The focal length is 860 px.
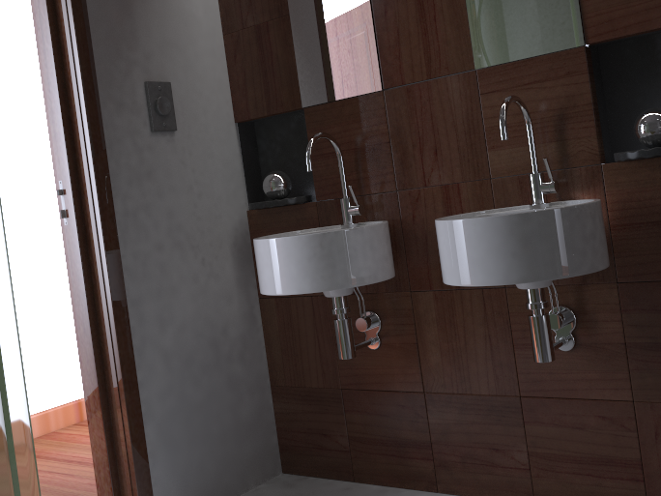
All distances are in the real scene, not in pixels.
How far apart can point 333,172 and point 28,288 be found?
202 centimetres

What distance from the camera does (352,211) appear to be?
272cm

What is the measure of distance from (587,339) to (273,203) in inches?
42.2

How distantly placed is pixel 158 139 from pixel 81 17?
17.8 inches

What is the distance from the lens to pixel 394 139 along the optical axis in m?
2.67

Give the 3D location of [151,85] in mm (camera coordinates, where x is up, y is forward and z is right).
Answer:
(524, 2712, -578)

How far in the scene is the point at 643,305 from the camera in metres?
2.31

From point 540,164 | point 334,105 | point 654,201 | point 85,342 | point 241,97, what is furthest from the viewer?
point 241,97

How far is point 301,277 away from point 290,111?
74 cm

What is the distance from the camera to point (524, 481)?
2578 millimetres

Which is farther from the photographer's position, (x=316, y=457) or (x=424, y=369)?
(x=316, y=457)

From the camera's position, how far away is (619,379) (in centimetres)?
238

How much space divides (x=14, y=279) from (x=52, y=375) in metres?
0.52

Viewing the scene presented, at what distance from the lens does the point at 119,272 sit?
257cm

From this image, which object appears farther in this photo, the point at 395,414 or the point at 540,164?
the point at 395,414

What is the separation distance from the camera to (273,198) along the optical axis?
116 inches

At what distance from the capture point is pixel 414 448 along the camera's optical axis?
9.13ft

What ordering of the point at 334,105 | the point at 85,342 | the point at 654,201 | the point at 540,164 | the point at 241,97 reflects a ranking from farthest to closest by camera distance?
the point at 241,97 → the point at 334,105 → the point at 85,342 → the point at 540,164 → the point at 654,201

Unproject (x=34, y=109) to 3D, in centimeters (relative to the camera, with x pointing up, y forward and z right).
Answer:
(69, 420, -149)

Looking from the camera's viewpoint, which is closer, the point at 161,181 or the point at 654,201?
the point at 654,201

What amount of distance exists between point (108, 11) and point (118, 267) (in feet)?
2.63

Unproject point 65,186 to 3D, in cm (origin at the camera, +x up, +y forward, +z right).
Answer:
(19, 255, -81)

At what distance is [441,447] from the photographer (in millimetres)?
2725
